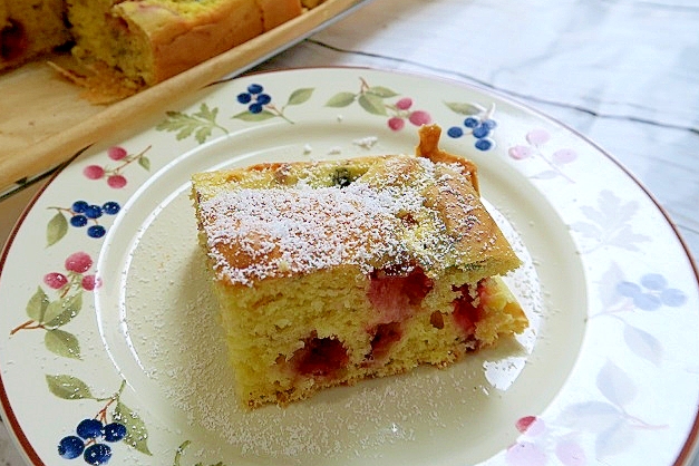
Query: depth check: point (x=363, y=136) vs point (x=411, y=258), which is farther
Tell me briefly.
Result: Point (x=363, y=136).
Query: How far back from the lens is the cake slice on plate located at (x=352, y=270)? Tell me briefly.
Result: About 296 mm from the camera.
Query: Quick check: how far is the cake slice on plate located at (x=352, y=270) from point (x=437, y=312)? Tell me briefly.
Result: Roughly 30 mm.
Query: Can you tell how far point (x=586, y=339) is from the camera? Tell me briefly.
Result: Point (x=586, y=339) sits about 306 mm away.
Query: please estimate depth for point (x=437, y=312)
Tell me briefly.
Result: Approximately 307 mm.
Query: need distance point (x=363, y=136) to point (x=586, y=339)
Tell me briefly.
Result: I get 110 mm.
